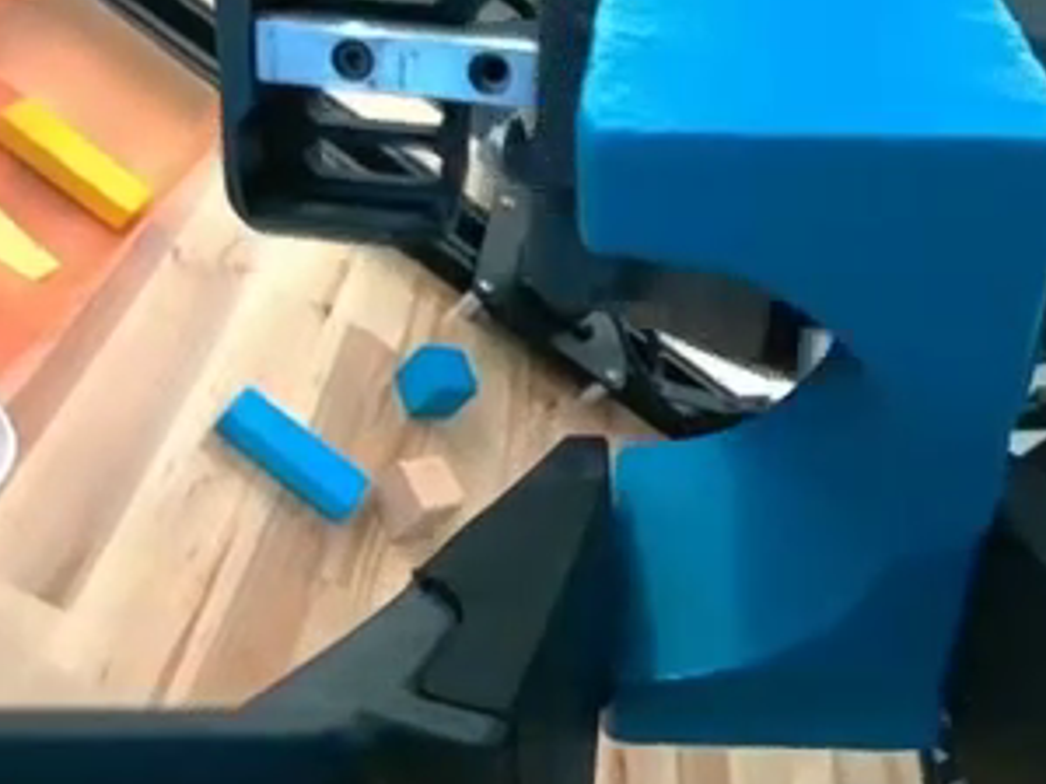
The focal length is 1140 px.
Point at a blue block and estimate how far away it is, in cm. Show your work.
Location: (264, 432)
Edges: (228, 407), (357, 503)
Span in pixels = √((357 - 228)² + (503 - 407)²) = 161 px
Actual span ≈ 7.4 cm
Distance = focal length × actual span / span in pixels = 1140 × 7.4 / 161 = 52.4 cm
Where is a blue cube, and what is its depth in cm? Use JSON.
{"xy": [435, 379], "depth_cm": 61.8}
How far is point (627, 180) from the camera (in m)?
0.071
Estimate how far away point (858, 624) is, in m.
0.089
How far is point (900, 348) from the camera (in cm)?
7.6
